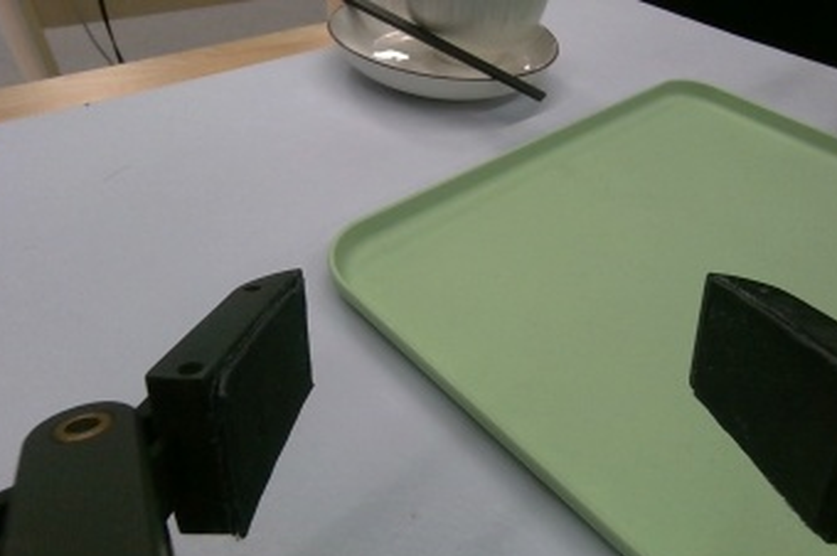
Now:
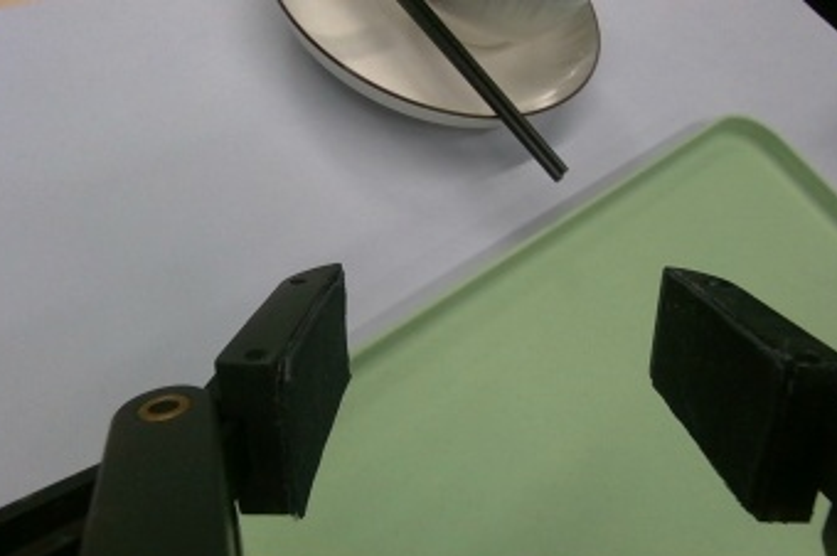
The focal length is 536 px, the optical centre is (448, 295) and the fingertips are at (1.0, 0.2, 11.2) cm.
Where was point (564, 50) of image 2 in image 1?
[534, 52]
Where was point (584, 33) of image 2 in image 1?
[544, 40]
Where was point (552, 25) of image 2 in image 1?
[521, 37]
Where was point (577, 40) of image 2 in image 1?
[541, 45]
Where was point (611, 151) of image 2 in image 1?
[584, 110]
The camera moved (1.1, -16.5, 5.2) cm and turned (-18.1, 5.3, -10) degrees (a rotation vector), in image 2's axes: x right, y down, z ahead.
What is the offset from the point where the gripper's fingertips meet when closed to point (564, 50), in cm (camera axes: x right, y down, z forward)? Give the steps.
Same point in image 1: (534, 52)
Lens distortion: small
With the camera's turn undone = (534, 52) rotated by (18.1, -5.3, 10) degrees = (563, -168)
Disparity in y = -168 − 50 = -218 px
Pixels from centre = -168 − 295 = -463 px
Depth = (focal length × move down − pixels from centre × move ahead) ÷ disparity = (536 × (-16.5) − (-463) × 5.2) ÷ (-218) = (-8844 − (-2407.6)) ÷ (-218) = -6436.4 ÷ (-218) = 29.5 cm
Right of the camera ≈ 6.5 cm
Down from the camera ≈ -13.6 cm
From the fingertips = (right, down, depth) − fingertips = (6.5, -13.6, 29.5) − (1.0, 0.2, 11.2) = (5.5, -13.8, 18.3) cm
Between the fingers? no
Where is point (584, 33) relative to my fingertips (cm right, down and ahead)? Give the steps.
Same point in image 1: (544, 40)
Lens distortion: small
With the camera's turn undone = (544, 40) rotated by (18.1, -5.3, 10) degrees = (578, -182)
Disparity in y = -182 − 33 = -215 px
Pixels from centre = -182 − 295 = -477 px
Depth = (focal length × move down − pixels from centre × move ahead) ÷ disparity = (536 × (-16.5) − (-477) × 5.2) ÷ (-215) = (-8844 − (-2480.4)) ÷ (-215) = -6363.6 ÷ (-215) = 29.6 cm
Right of the camera ≈ 7.6 cm
Down from the camera ≈ -14.6 cm
From the fingertips = (right, down, depth) − fingertips = (7.6, -14.6, 29.6) − (1.0, 0.2, 11.2) = (6.6, -14.8, 18.4) cm
Between the fingers? no
